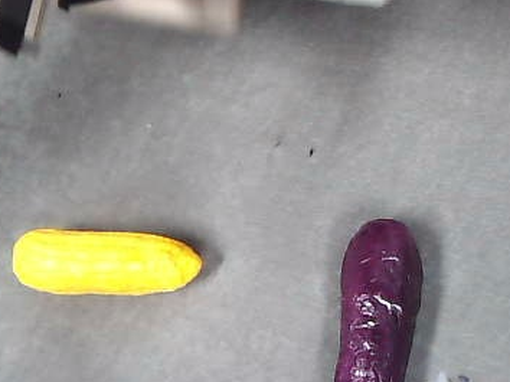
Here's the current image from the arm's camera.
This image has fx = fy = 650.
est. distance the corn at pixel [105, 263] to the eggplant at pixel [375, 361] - 0.17 meters
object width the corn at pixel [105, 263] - 0.04 meters
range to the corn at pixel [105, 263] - 0.40 meters
